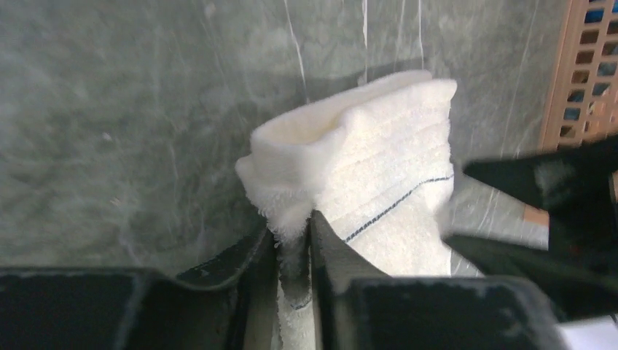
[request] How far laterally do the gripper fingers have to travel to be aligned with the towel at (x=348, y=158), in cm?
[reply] About 2.6 cm to the right, I think.
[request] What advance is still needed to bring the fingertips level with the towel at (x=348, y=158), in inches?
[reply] Roughly 1.0 in.
